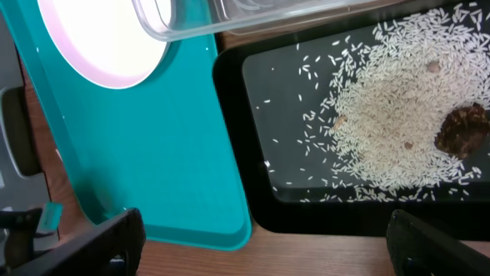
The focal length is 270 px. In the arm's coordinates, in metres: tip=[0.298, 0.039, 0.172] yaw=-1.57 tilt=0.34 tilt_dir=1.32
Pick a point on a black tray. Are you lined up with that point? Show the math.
Black tray: pixel (486, 218)
Going straight down, the gripper lands at: (327, 102)
Offset right in the image ≈ 0.141 m
Offset up in the image ≈ -0.085 m
Image right, in the arm's axes = (cos(yaw), sin(yaw)) = (cos(-1.57), sin(-1.57)) = (0.001, -1.000)
Image up, in the arm's axes = (-sin(yaw), cos(yaw)) = (1.000, 0.001)
Move = offset right × image right + offset up × image up = 0.141 × (0.001, -1.000) + (-0.085) × (1.000, 0.001) = (-0.085, -0.141) m
New position = tip + move = (0.298, 0.039) + (-0.085, -0.141) = (0.213, -0.102) m
Length of the move = √((-0.085)² + (-0.141)²) = 0.165 m
Lined up (within 0.02 m)? 0.165 ≥ 0.02, so no
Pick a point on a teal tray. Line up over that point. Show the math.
Teal tray: pixel (142, 138)
Going straight down, the gripper lands at: (327, 102)
Offset right in the image ≈ -0.234 m
Offset up in the image ≈ -0.073 m
Image right, in the arm's axes = (cos(yaw), sin(yaw)) = (cos(-1.57), sin(-1.57)) = (0.001, -1.000)
Image up, in the arm's axes = (-sin(yaw), cos(yaw)) = (1.000, 0.001)
Move = offset right × image right + offset up × image up = -0.234 × (0.001, -1.000) + (-0.073) × (1.000, 0.001) = (-0.073, 0.234) m
New position = tip + move = (0.298, 0.039) + (-0.073, 0.234) = (0.225, 0.273) m
Length of the move = √((-0.073)² + 0.234²) = 0.245 m
Lined up before moving (within 0.02 m)? 0.245 ≥ 0.02, so no
